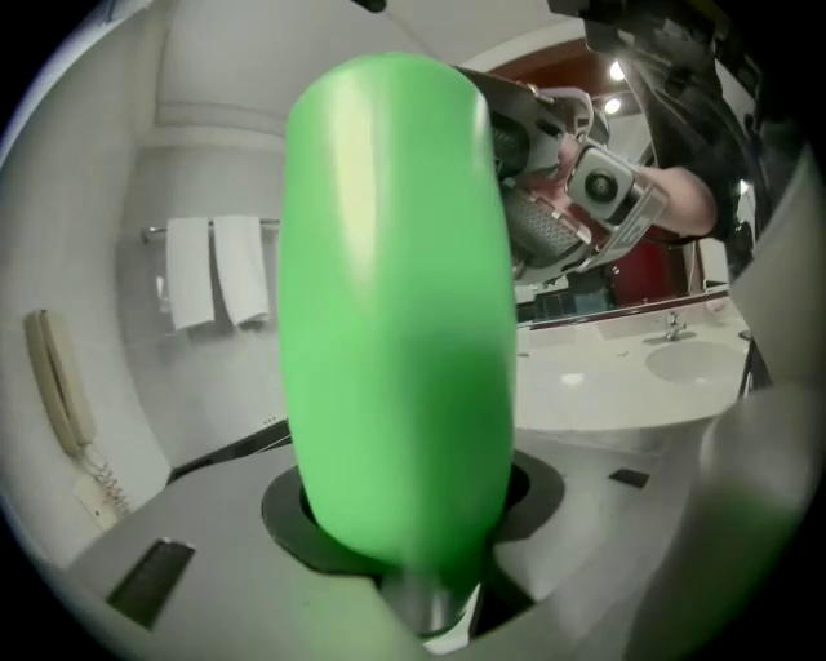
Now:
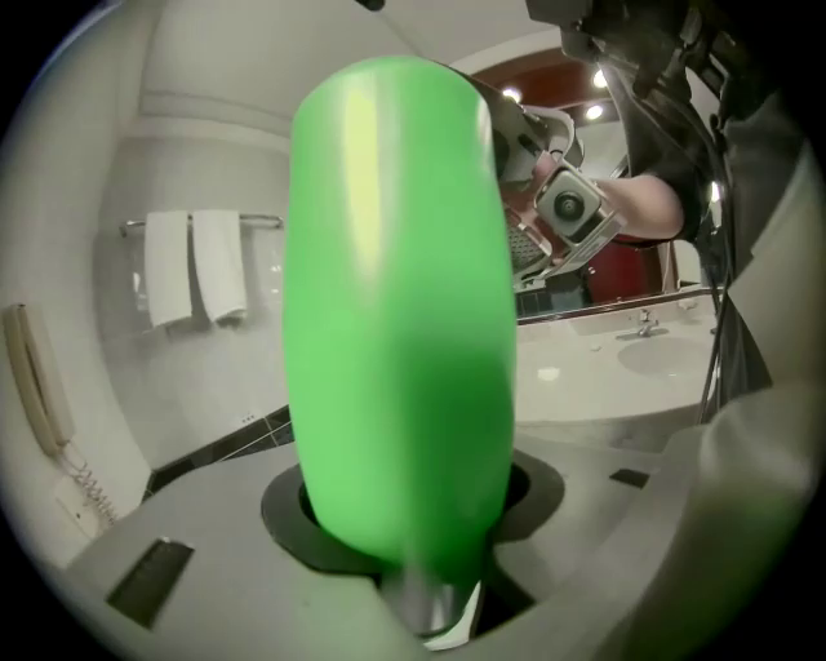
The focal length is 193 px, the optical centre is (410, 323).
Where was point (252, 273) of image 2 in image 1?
[274, 277]
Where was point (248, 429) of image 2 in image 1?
[269, 430]
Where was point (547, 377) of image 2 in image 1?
[571, 383]
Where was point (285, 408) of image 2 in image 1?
hidden
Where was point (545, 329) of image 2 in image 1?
[570, 333]
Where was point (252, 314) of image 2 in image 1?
[274, 317]
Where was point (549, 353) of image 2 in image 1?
[574, 357]
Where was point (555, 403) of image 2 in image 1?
[581, 411]
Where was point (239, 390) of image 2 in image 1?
[261, 392]
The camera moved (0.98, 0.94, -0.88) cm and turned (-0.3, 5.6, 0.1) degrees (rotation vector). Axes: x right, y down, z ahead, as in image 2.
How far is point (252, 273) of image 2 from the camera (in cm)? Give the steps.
In image 1: (274, 277)
Lens distortion: too large to triangulate
Estimated depth ≈ 61.8 cm
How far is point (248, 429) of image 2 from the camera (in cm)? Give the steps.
In image 1: (269, 430)
Lens distortion: too large to triangulate
Estimated depth ≈ 51.8 cm
